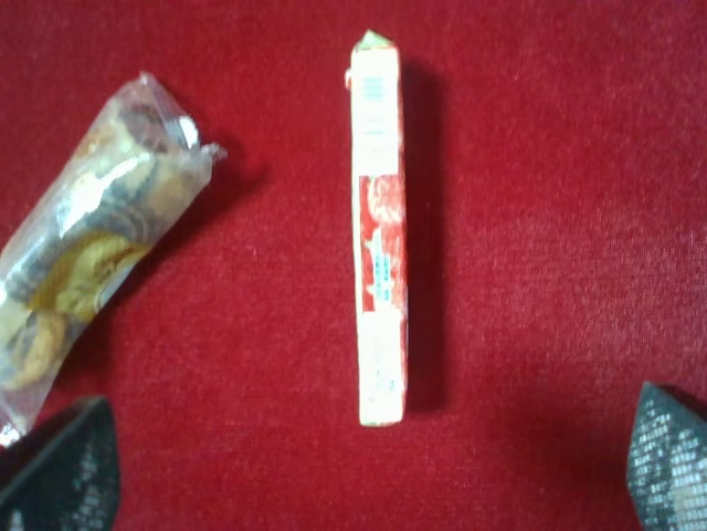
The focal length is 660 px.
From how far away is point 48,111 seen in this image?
0.261 meters

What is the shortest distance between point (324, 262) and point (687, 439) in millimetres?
175

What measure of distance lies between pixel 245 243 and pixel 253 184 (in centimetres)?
2.3

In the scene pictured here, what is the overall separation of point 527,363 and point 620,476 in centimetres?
5.7

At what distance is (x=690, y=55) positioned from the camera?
9.27 inches

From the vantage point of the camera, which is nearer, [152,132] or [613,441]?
[152,132]

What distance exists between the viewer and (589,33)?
9.36 inches

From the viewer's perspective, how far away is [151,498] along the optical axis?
279 mm

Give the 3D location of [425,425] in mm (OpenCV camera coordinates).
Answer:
(30, 61, 264)

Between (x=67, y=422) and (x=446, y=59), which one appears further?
(x=446, y=59)

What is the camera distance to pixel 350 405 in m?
0.266

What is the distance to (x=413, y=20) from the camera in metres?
0.243

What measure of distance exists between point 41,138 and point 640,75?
0.738ft

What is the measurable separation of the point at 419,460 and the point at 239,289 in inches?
3.89

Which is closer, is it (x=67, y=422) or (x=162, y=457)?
(x=67, y=422)

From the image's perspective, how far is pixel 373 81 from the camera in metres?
0.217

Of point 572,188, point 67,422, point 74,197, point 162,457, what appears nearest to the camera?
point 67,422

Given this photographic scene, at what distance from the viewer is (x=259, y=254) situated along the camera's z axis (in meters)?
0.261

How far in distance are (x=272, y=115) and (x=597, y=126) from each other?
11.9cm

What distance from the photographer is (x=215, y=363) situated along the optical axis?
0.269m

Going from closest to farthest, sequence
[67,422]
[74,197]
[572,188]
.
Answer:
[67,422], [74,197], [572,188]

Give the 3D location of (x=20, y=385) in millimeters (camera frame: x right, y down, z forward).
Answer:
(-121, 42, 247)

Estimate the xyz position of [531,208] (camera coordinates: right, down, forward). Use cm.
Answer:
(6.7, -2.3, 24.8)
